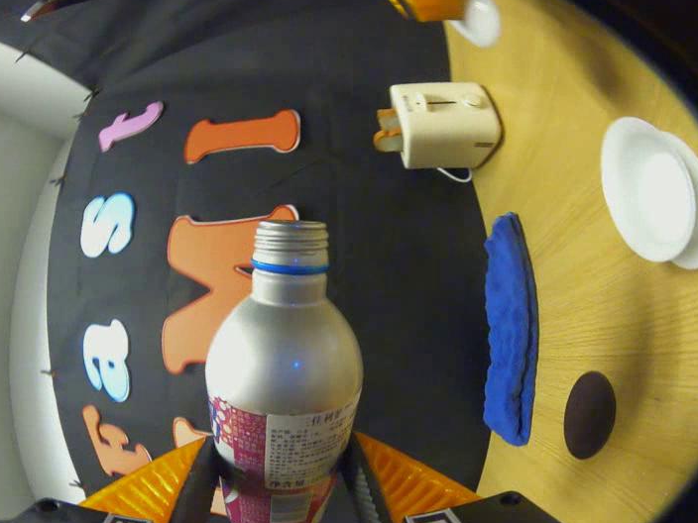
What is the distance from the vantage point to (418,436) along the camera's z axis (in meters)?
0.45

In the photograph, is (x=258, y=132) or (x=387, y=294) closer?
(x=387, y=294)

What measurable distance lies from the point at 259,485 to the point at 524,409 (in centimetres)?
37.0

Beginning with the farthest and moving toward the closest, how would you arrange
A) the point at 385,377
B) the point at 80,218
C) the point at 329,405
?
the point at 80,218 > the point at 385,377 > the point at 329,405

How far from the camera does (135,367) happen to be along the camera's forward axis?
1.871ft

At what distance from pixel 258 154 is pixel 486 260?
0.54 m

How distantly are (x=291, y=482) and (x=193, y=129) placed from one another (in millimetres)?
863

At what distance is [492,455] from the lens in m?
0.42

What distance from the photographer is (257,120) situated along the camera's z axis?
66.2cm

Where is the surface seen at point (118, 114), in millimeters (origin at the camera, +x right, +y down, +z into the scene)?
(-726, -626, 769)

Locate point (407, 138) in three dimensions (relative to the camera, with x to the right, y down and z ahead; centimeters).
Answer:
(10.1, -22.3, 46.9)

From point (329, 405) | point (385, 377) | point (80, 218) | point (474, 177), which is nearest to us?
point (329, 405)

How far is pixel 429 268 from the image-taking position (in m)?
0.57

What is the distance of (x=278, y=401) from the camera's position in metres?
0.09

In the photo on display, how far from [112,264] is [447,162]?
0.83 meters

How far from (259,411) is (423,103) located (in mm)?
494

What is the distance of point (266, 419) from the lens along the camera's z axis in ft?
0.28

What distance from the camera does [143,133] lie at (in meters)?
0.73

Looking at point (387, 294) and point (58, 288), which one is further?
point (58, 288)

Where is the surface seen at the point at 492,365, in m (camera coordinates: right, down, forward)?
(0.238, 0.172, 0.446)

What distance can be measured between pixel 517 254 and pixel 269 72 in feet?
2.22

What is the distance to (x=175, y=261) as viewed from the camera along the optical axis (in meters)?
0.62

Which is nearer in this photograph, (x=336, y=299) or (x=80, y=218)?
(x=336, y=299)
